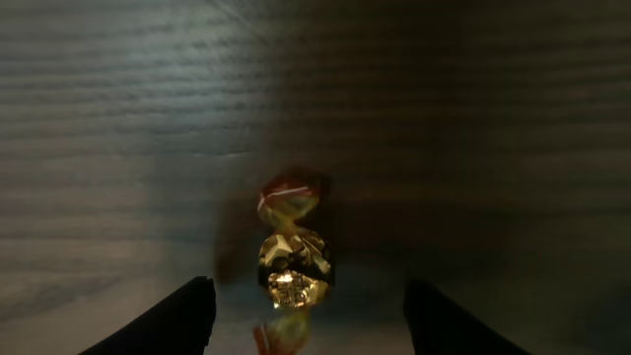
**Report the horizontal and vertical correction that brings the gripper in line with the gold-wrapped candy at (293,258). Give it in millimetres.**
left 6 mm, then up 13 mm

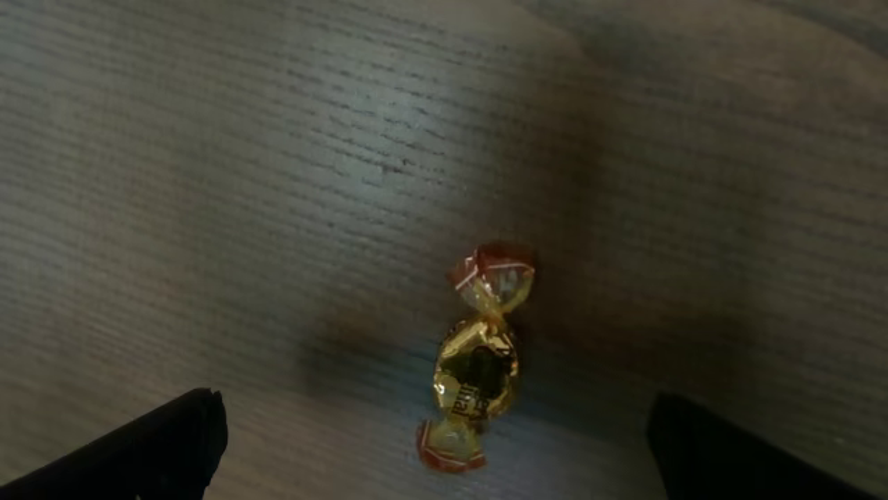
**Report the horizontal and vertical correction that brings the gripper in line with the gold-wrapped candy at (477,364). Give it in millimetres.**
right 8 mm, then up 1 mm

